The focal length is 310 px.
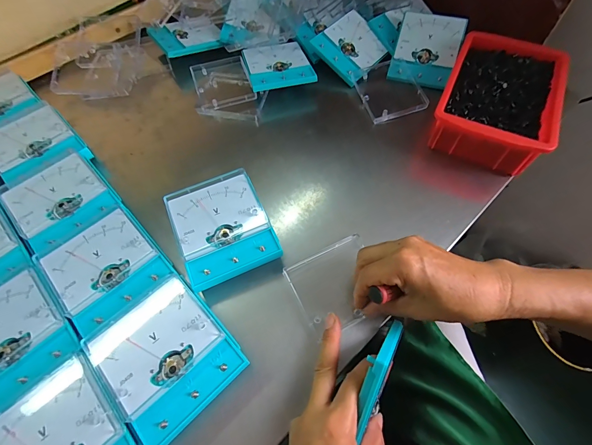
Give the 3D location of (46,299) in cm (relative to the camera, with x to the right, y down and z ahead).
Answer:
(-24.1, 7.4, 30.0)

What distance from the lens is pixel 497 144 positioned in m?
0.37

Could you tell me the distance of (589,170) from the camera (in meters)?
0.71

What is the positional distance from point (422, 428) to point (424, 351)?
0.12 metres

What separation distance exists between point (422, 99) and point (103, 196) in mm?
449

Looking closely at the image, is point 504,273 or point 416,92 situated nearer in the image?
point 504,273

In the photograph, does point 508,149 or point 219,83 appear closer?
point 508,149

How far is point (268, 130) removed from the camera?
1.524 ft

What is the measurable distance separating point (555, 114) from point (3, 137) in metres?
0.69

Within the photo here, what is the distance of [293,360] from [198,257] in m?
0.14

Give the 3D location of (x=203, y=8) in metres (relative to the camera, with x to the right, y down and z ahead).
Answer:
(-0.157, -0.362, 0.525)

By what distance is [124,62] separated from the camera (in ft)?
1.63

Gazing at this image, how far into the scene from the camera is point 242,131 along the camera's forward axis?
464mm

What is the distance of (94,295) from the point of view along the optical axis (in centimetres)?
30.5

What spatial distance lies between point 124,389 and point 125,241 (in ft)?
0.47

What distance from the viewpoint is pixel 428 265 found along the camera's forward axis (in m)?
0.25

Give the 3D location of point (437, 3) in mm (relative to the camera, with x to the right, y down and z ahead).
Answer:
(240, -371, 526)

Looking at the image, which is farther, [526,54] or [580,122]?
[580,122]

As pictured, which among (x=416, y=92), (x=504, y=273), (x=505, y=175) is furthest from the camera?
(x=416, y=92)

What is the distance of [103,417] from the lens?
251 mm

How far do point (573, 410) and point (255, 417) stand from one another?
1.07m

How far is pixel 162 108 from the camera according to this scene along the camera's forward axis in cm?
48.1

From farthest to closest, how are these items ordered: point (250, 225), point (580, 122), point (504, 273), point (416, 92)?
point (580, 122), point (416, 92), point (250, 225), point (504, 273)
